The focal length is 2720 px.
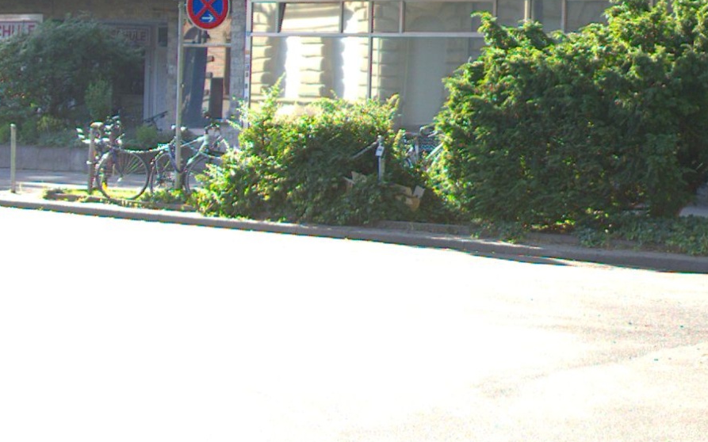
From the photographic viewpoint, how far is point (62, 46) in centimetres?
4845

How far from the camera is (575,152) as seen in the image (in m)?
27.3

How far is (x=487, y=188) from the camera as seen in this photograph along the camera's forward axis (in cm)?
2833

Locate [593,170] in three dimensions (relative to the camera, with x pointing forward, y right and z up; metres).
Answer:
(27.18, 2.40, 0.50)

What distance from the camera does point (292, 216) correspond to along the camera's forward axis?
31.3m

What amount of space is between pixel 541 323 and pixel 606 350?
1705 millimetres

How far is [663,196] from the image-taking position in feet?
89.1

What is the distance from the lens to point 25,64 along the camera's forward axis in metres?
48.4

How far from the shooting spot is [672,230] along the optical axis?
85.9 ft

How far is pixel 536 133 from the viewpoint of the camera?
27.6m

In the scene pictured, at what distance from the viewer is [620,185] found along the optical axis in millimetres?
27017

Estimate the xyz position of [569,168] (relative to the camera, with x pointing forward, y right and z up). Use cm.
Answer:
(2737, 218, 53)

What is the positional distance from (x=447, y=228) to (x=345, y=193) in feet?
6.21

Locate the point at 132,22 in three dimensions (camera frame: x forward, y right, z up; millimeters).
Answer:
(58849, -4809, 4269)
